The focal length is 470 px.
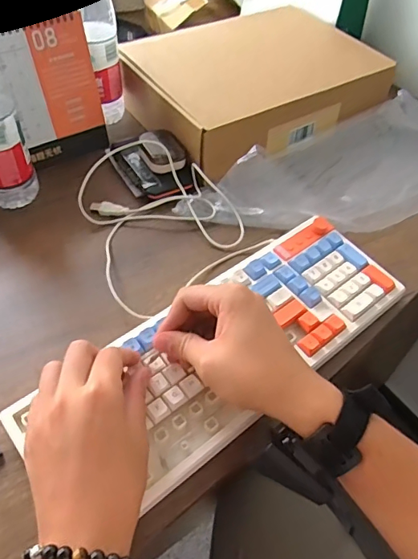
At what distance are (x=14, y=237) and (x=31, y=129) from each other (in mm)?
148

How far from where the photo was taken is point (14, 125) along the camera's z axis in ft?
1.736

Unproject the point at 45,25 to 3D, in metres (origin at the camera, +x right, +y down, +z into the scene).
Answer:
(-0.198, -0.306, 0.564)

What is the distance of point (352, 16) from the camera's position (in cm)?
81.5

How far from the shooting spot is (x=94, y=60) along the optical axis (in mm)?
647

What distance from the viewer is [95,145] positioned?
67.6cm

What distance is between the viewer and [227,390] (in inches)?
14.30

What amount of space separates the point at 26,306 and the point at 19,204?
0.171 m

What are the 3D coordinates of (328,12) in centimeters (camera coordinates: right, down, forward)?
(20.7, -46.3, 81.1)

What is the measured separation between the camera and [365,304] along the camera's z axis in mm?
496

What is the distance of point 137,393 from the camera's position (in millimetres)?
390

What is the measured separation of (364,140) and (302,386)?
0.509 metres

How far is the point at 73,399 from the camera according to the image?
0.327m

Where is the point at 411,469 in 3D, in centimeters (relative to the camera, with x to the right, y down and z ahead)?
(14.0, 13.1, 32.3)

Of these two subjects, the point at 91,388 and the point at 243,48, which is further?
the point at 243,48

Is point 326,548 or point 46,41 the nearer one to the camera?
point 326,548

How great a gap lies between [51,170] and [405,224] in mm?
486

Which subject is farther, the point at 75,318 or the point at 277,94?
the point at 277,94

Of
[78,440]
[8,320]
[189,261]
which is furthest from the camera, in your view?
[189,261]

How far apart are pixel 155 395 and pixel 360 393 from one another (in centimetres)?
17.7

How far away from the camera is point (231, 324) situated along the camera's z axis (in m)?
0.370

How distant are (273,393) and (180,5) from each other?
3.163ft

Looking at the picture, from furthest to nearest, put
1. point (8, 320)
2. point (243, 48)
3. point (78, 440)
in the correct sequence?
1. point (243, 48)
2. point (8, 320)
3. point (78, 440)
